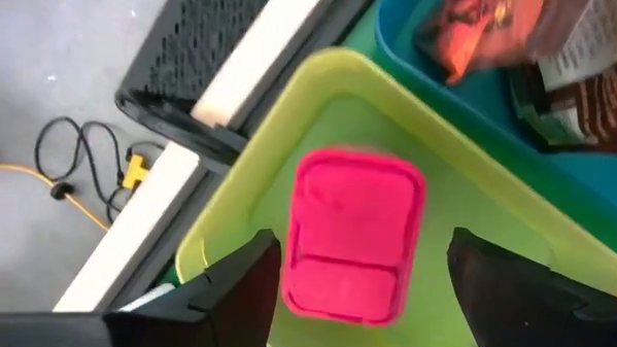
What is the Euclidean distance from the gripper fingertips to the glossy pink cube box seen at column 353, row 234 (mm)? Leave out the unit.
10
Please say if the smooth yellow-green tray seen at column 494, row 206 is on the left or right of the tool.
right
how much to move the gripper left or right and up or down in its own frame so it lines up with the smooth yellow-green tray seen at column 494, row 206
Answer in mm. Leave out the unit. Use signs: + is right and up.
(86, -22)
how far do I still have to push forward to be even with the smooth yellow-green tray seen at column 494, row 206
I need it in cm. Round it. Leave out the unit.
9
